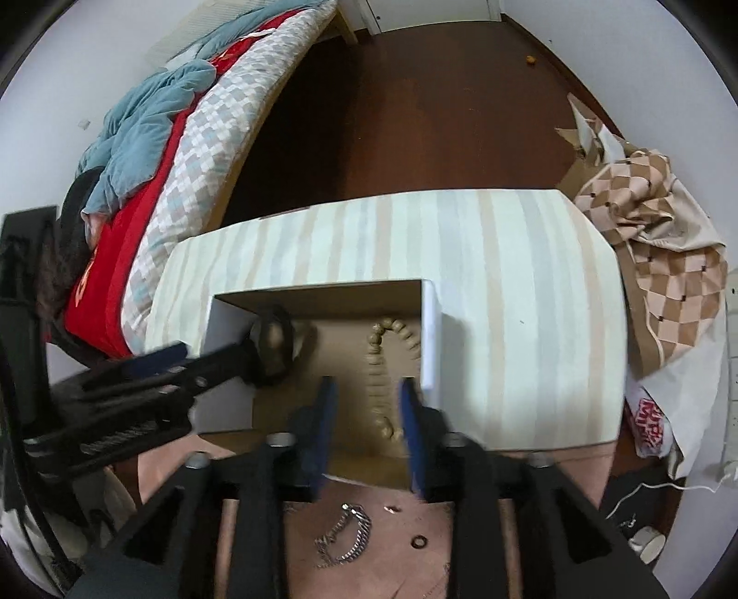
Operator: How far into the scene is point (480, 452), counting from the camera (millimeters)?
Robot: 70 millimeters
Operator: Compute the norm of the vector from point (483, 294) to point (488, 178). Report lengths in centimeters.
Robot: 68.5 centimeters
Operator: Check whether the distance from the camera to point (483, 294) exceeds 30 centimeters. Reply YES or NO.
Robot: NO
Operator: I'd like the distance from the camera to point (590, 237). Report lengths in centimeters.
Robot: 17.7 centimeters
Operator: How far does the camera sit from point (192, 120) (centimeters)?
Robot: 47.9 centimeters
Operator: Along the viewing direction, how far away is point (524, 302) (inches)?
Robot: 7.7 inches
